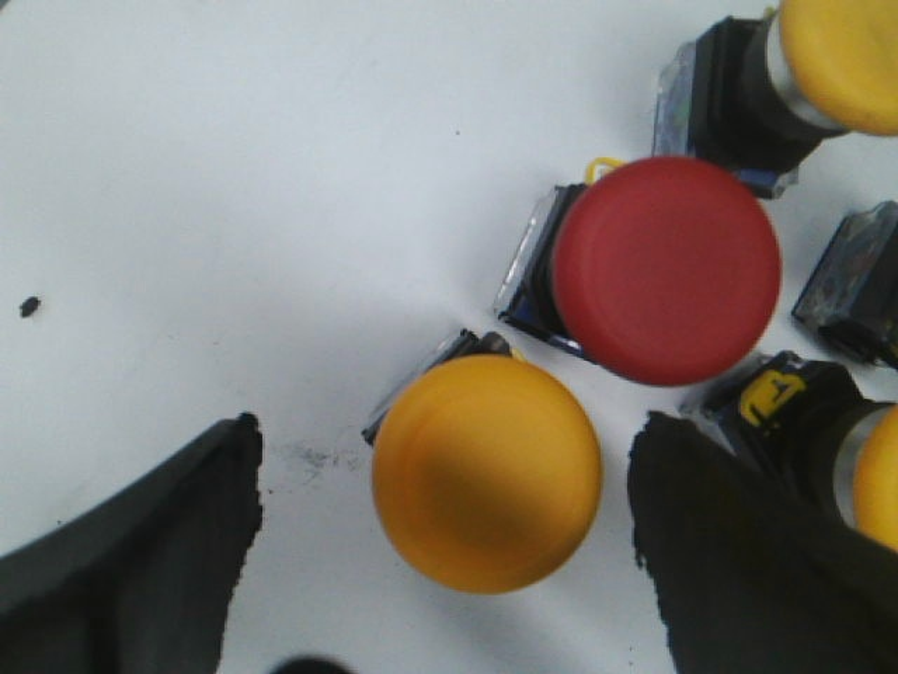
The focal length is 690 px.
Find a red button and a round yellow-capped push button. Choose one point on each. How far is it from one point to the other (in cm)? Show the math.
Red button: at (665, 256), depth ≈ 11.4 cm
Round yellow-capped push button: at (487, 459), depth ≈ 11.1 cm
Gap in the image plane ≈ 4.4 cm
Depth gap = 11.4 - 11.1 = 0.3 cm
Total distance = √(gap in the image plane² + depth gap²) = √(4.4² + 0.3²) = 4.4 cm
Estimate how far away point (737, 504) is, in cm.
8.7
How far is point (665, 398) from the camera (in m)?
0.19
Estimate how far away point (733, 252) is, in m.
0.12
